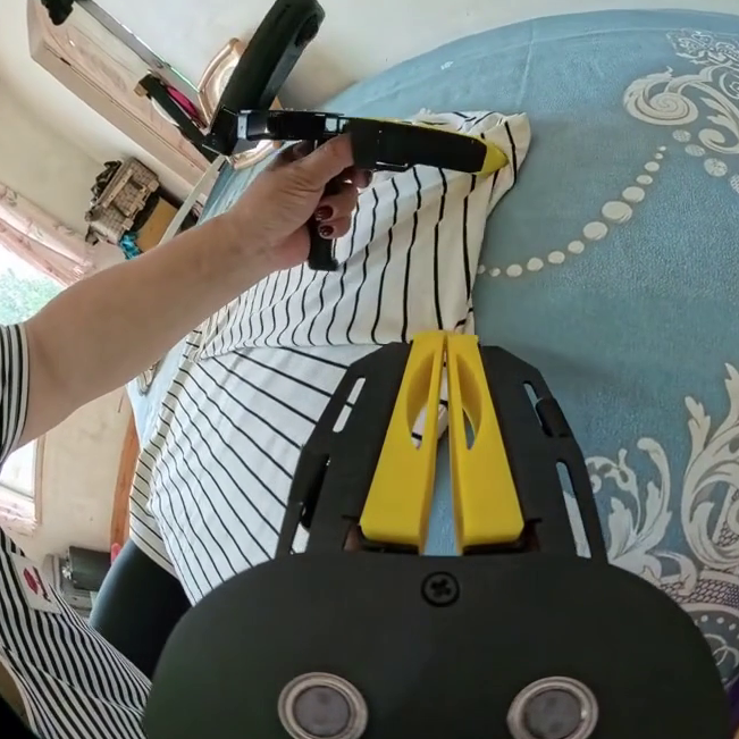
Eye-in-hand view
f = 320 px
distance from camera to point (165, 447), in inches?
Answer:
The depth is 23.4 in.
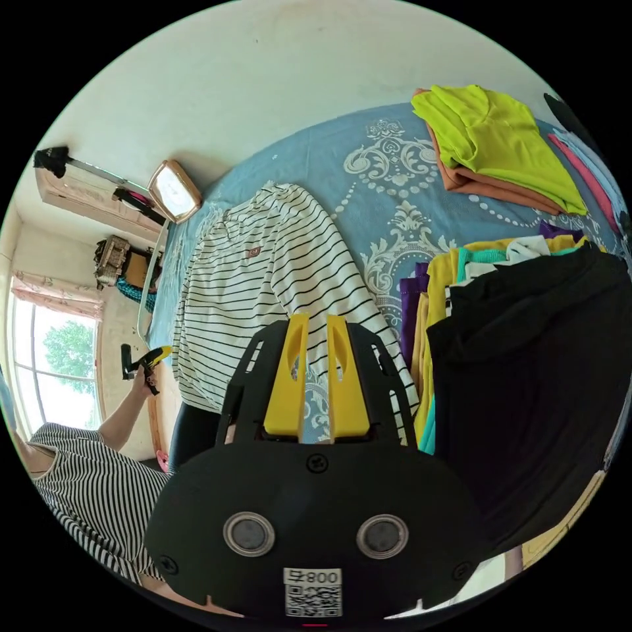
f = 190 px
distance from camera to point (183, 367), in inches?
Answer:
The depth is 26.2 in.
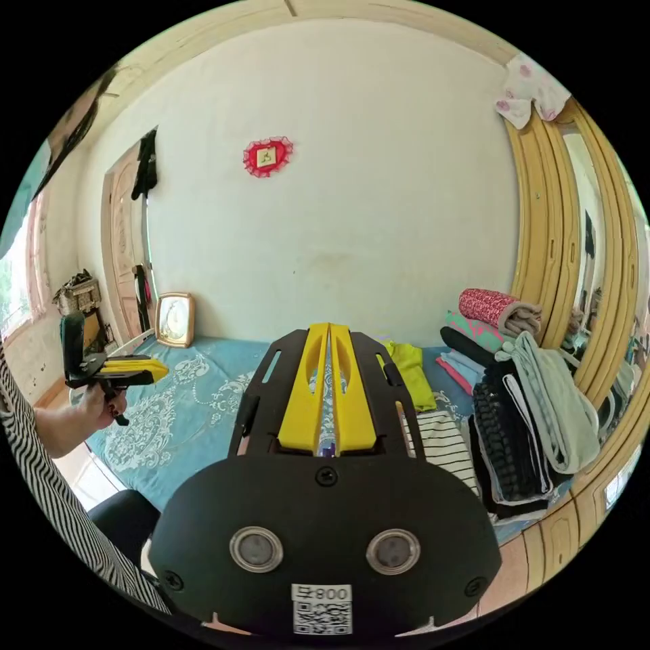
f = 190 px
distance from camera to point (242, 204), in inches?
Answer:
The depth is 41.3 in.
